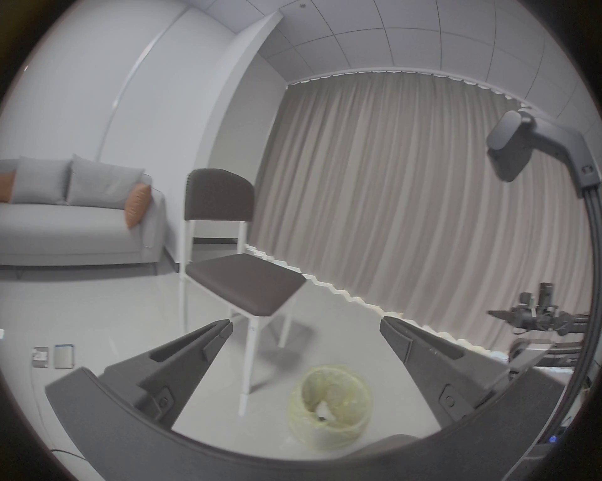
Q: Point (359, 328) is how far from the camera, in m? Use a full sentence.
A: The camera is separated from point (359, 328) by 1.133 m.
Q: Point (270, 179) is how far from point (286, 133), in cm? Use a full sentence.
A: Measured point to point, point (286, 133) and point (270, 179) are 74.4 cm apart.
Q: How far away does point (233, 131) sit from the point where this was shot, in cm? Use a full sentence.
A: Point (233, 131) is at a depth of 179.6 cm.
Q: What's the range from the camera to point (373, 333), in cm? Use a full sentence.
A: Measured from the camera, point (373, 333) is 109.0 cm away.
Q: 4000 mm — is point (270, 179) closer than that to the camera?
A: yep
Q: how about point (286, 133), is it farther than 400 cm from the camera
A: nope
